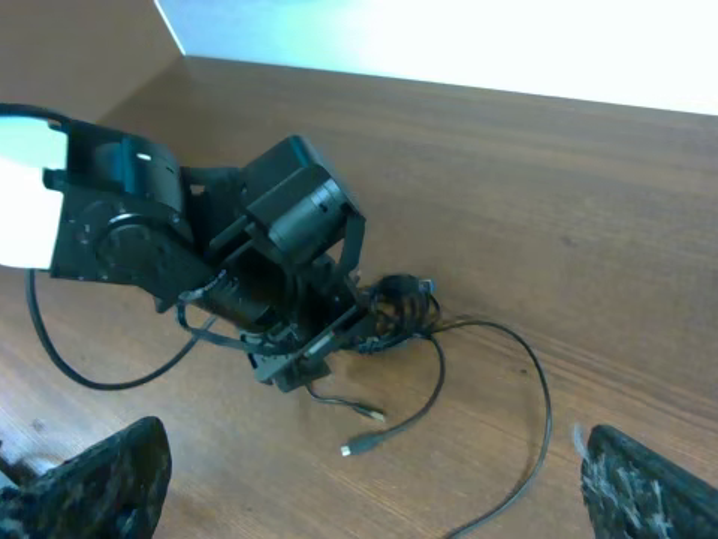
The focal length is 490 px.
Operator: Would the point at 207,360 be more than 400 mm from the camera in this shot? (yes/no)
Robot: yes
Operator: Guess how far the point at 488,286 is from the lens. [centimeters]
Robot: approx. 51.1 cm
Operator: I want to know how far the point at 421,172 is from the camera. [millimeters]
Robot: approx. 650 mm
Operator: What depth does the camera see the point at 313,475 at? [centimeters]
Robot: approx. 43.2 cm
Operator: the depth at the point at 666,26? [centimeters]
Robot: approx. 54.8 cm
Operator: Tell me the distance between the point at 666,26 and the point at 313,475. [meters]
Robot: approx. 0.626 m
